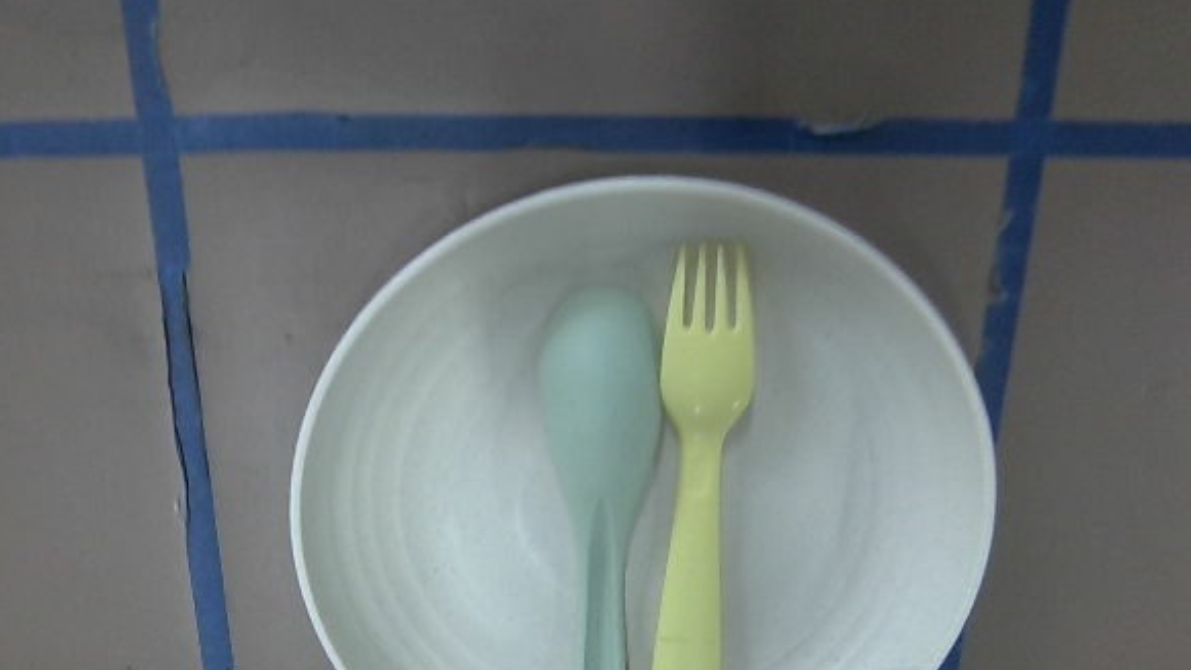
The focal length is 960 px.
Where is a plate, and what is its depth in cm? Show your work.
Position in the image: (427, 517)
Edges: (292, 499), (993, 499)
Apparent size = 993 - 292 = 701 px
Physical size ≈ 19.6 cm
Depth = focal length × physical size / apparent size = 960 × 19.6 / 701 = 26.8 cm
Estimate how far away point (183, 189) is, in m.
0.265
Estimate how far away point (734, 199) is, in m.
0.246
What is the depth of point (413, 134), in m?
0.262
